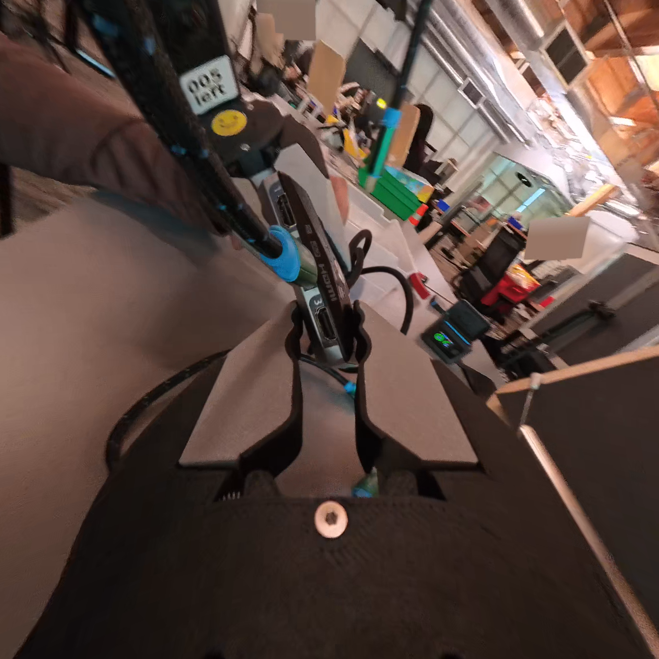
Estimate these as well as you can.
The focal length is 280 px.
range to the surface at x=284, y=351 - 9.7 centimeters.
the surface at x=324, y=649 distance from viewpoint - 3.7 centimeters.
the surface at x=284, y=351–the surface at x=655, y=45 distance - 527.9 centimeters.
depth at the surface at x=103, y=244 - 23.7 centimeters.
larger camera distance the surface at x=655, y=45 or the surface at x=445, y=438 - The surface at x=655, y=45.
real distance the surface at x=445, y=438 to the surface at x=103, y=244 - 29.7 centimeters.
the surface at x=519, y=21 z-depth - 325.9 centimeters.
